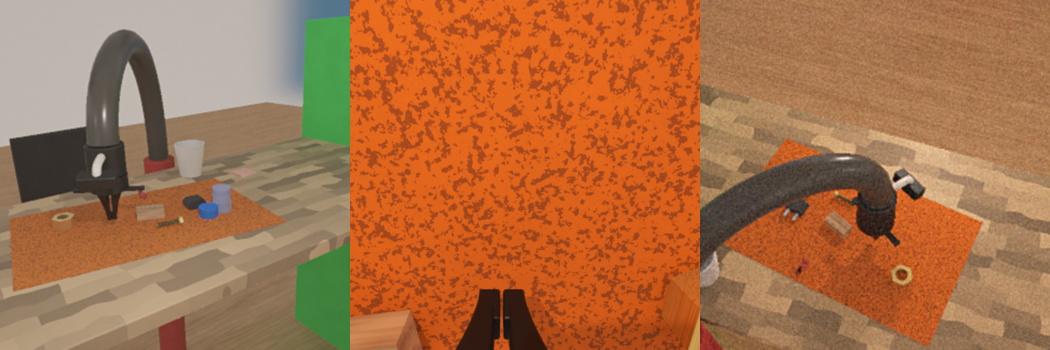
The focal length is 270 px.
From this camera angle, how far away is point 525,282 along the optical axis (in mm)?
133

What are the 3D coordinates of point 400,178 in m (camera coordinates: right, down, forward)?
(-0.054, 0.001, 0.113)

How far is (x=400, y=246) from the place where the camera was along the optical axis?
4.80 inches

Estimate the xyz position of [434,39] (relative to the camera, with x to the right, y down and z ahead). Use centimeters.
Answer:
(-3.4, -5.1, 9.9)

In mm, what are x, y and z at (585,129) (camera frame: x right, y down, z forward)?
(24, -18, 115)

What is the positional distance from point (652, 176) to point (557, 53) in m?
0.066

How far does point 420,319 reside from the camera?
0.134 meters

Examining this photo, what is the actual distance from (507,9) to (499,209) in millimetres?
79

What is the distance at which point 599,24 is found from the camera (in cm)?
10.4

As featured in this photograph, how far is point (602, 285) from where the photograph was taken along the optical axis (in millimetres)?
137

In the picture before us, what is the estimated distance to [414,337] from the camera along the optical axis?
5.19 inches

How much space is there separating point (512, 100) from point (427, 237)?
7.1 cm

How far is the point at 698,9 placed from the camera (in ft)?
0.348

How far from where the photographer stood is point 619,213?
0.127 metres

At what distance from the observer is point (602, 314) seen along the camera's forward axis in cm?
14.2

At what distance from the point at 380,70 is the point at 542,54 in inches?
2.46

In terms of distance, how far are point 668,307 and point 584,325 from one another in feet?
0.135
